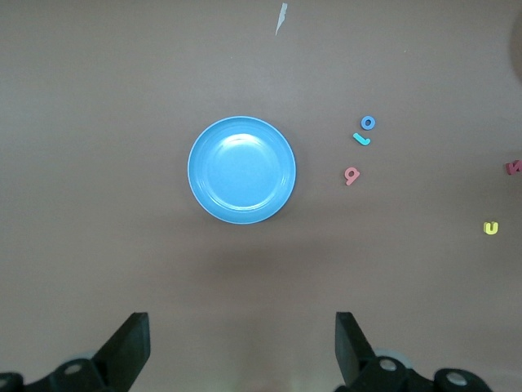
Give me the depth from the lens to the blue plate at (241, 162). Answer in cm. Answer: 59.5
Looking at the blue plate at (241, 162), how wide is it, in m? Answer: 0.197
